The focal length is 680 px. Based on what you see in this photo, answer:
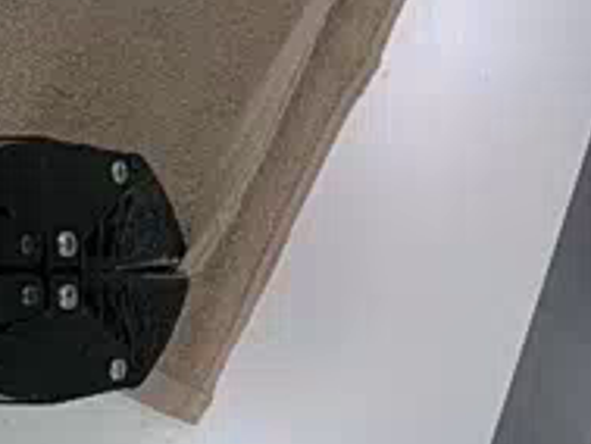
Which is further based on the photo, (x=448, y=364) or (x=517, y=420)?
(x=517, y=420)

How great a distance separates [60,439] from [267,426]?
9.3 centimetres

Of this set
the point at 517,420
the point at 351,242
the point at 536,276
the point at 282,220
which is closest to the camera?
the point at 282,220

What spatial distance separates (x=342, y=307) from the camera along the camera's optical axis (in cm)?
35.5

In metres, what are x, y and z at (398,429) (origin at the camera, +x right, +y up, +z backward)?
(0.059, -0.118, -0.375)

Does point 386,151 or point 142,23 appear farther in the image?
point 386,151

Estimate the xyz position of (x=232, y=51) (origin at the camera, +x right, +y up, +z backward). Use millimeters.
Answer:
(-25, 73, -305)

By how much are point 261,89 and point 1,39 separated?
0.325ft

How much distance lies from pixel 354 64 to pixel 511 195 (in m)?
0.155

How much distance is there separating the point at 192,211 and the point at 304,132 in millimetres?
75

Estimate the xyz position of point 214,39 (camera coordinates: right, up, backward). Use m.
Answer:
(-0.033, 0.077, -0.303)

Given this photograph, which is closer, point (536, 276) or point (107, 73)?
point (107, 73)

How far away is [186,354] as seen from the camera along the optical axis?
0.295 meters

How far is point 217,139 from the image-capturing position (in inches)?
11.72

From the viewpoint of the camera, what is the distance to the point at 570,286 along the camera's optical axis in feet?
6.186

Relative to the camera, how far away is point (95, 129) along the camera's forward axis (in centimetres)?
27.6

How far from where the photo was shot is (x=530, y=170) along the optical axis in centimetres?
44.9

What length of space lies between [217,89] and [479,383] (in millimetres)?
245

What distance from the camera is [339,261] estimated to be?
35.5cm

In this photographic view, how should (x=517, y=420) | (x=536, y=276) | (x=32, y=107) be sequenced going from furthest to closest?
(x=517, y=420)
(x=536, y=276)
(x=32, y=107)

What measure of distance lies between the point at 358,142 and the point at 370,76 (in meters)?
0.035

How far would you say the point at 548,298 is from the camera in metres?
1.820

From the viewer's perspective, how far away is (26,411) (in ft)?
0.885
